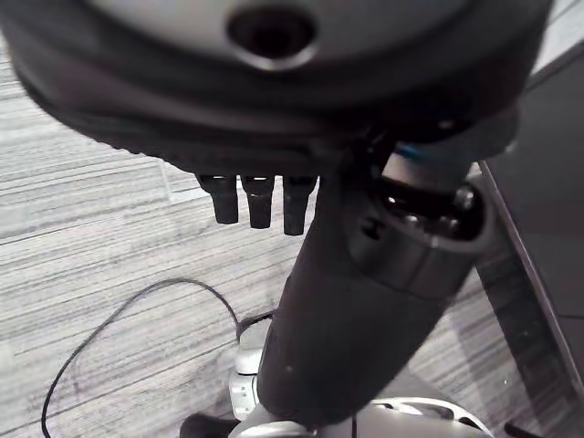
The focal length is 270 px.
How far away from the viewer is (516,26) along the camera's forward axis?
0.037m

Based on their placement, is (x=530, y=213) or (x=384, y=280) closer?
(x=384, y=280)

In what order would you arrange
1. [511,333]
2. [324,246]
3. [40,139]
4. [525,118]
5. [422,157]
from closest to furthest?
[422,157] < [324,246] < [525,118] < [40,139] < [511,333]

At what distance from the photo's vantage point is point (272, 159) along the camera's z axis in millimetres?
68

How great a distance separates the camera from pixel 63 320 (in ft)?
1.799

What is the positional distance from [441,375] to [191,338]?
0.658 metres

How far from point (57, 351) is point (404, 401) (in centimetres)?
63.9

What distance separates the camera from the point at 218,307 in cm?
61.6

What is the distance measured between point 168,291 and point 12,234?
345 mm

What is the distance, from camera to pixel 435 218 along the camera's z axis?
6.6cm

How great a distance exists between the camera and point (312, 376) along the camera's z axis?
11.6cm

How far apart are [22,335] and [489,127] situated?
770mm

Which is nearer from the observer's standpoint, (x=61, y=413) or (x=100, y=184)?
(x=61, y=413)

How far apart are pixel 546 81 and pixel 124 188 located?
0.816 metres

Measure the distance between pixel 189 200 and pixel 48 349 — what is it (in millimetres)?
403

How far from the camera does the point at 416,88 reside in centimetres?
4.7

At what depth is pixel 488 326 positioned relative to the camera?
32.06 inches

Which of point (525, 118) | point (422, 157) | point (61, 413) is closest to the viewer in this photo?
point (422, 157)

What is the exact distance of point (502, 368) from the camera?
2.628 ft

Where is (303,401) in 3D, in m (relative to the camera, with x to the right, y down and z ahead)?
(0.005, 0.082, 0.133)

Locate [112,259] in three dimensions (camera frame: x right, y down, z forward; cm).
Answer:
(-39.3, 6.4, 59.9)

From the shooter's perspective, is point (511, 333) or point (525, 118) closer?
point (525, 118)

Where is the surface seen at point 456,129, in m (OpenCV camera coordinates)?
(0.031, -0.019, 0.052)
